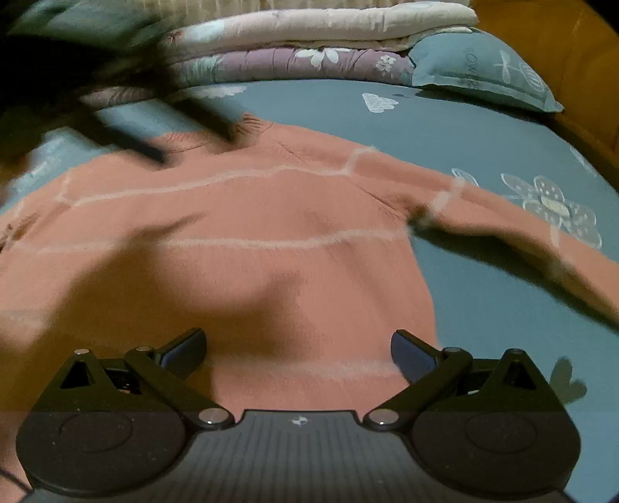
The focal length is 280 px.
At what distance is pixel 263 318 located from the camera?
15.1 cm

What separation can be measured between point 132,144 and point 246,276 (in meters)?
0.120

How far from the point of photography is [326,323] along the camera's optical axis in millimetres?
146

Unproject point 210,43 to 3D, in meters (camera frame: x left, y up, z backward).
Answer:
(0.256, 0.637, -0.614)

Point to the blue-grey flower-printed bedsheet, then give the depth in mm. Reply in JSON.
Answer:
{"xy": [484, 128], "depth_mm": 397}

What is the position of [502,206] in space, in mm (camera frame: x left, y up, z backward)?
(-191, 56, -217)

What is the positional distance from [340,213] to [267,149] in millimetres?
145

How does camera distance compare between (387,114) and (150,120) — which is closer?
(387,114)

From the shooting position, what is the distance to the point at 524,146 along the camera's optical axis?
13.96 inches

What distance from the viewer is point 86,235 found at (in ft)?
0.713

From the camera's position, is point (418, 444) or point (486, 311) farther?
point (486, 311)

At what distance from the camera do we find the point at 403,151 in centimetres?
30.9

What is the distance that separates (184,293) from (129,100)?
0.930 meters

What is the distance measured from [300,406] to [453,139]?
1.318 feet

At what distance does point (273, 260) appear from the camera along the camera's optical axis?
17.8cm

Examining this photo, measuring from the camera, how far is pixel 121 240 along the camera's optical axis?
0.206 meters

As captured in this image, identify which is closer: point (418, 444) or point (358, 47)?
point (418, 444)

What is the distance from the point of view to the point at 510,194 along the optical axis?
0.822 ft
